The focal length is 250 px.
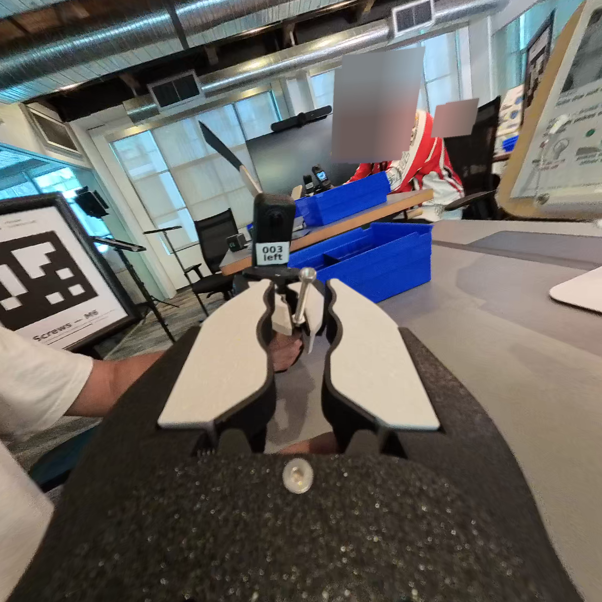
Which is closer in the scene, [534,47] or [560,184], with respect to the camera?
[560,184]

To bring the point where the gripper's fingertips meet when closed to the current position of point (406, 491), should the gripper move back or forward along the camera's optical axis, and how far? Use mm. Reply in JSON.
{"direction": "back", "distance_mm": 96}

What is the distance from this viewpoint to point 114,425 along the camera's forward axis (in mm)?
62

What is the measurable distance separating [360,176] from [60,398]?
1.557 m

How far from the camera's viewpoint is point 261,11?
258.7 centimetres

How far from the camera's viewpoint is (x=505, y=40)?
14.646 feet

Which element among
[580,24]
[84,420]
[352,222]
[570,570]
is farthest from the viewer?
[84,420]

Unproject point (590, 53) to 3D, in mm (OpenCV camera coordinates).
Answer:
(292, -250, 254)

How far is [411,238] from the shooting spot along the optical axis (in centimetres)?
42.1

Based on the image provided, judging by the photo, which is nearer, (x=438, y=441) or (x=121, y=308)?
(x=438, y=441)

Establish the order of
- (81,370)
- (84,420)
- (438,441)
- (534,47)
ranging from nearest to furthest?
1. (438,441)
2. (81,370)
3. (534,47)
4. (84,420)

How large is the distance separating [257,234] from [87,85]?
4852 millimetres

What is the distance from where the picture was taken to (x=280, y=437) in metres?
0.266

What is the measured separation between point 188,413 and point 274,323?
0.404ft

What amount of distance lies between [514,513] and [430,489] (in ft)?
0.055

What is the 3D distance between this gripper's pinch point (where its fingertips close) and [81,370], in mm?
438

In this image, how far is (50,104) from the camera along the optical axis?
3.401 meters

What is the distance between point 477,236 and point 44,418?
2.881 ft

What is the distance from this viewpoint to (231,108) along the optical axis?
423.7 centimetres

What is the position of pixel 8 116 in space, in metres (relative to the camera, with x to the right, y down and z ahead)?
(-3.245, -2.044, 2.803)

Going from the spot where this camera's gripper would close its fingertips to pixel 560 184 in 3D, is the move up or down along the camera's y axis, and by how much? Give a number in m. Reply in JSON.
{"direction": "up", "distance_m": 0.113}

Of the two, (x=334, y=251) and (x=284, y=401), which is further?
(x=334, y=251)

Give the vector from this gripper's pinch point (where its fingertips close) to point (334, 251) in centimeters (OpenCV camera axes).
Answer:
(8.1, -11.0, 46.2)

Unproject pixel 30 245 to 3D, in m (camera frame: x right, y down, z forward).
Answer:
(-0.520, -0.106, 0.486)

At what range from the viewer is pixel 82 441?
0.433 meters

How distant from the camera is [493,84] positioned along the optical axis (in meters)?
4.644

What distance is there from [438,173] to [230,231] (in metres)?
1.888
